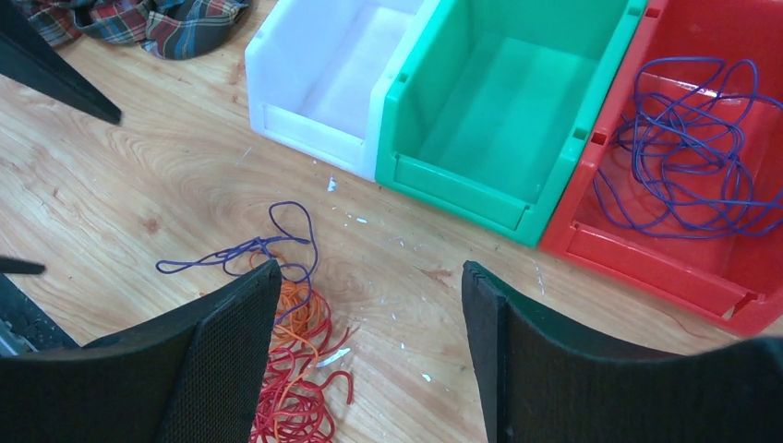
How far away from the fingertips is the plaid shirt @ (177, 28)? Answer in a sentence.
Measured from the fingertips, the plaid shirt is 397 millimeters away.
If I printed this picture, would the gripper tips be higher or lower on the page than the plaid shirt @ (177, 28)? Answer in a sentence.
In the picture, the gripper tips appear lower than the plaid shirt @ (177, 28).
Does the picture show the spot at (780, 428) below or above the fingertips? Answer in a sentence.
In the picture, the spot at (780, 428) is below the fingertips.
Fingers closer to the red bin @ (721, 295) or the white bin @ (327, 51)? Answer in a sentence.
Of the white bin @ (327, 51) and the red bin @ (721, 295), the one with less distance to the fingertips is the red bin.
